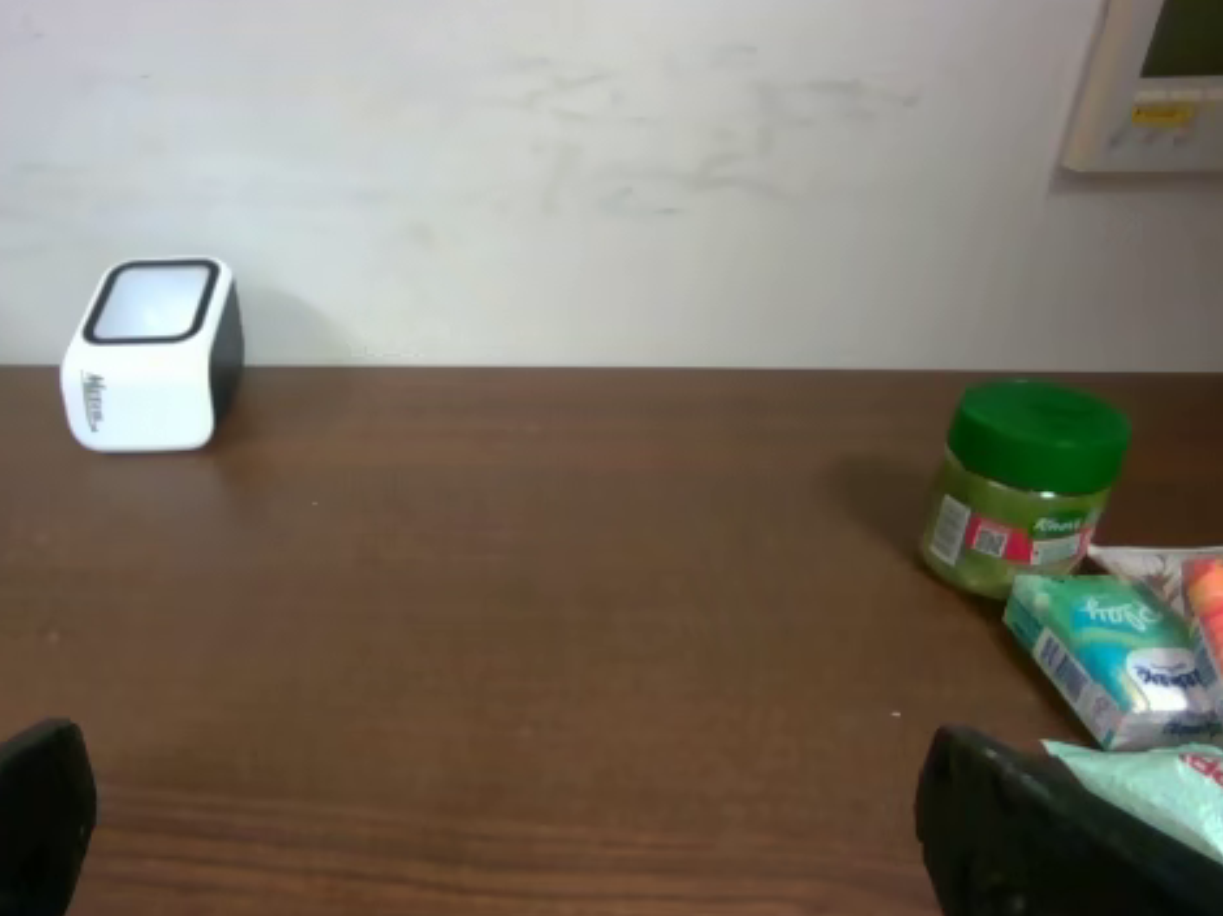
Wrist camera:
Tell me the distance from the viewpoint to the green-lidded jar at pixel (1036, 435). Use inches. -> It's roughly 13.7in from the lens.
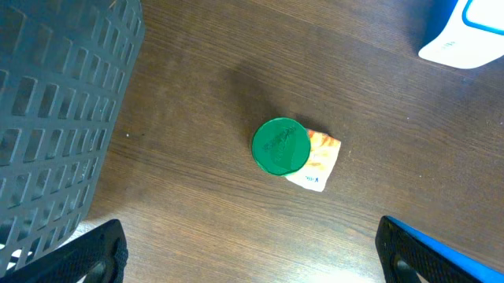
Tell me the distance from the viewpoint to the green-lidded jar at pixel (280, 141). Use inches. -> It's roughly 11.3in from the lens.
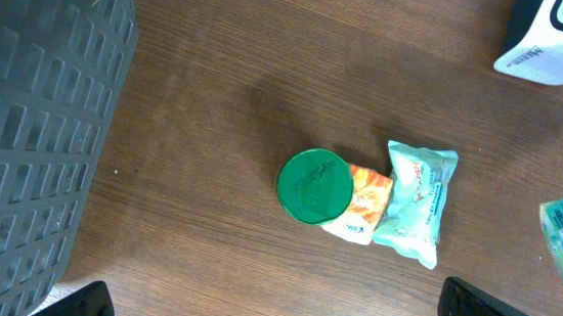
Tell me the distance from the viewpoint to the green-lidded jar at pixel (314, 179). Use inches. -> It's roughly 11.3in from the lens.
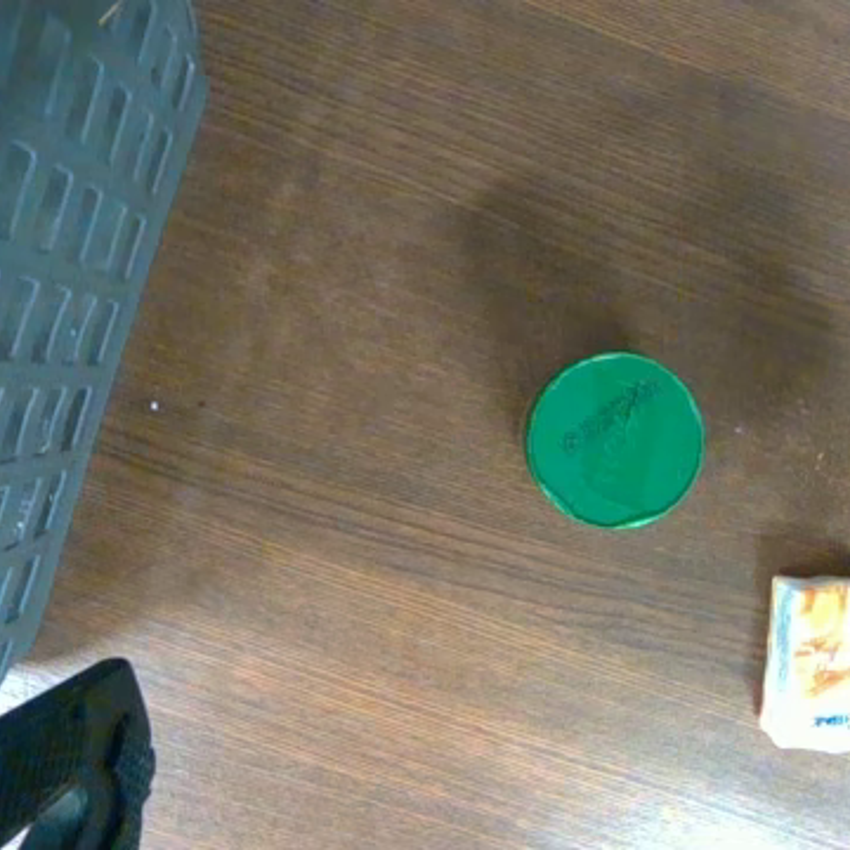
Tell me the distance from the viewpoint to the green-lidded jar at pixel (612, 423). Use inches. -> It's roughly 11.3in from the lens.
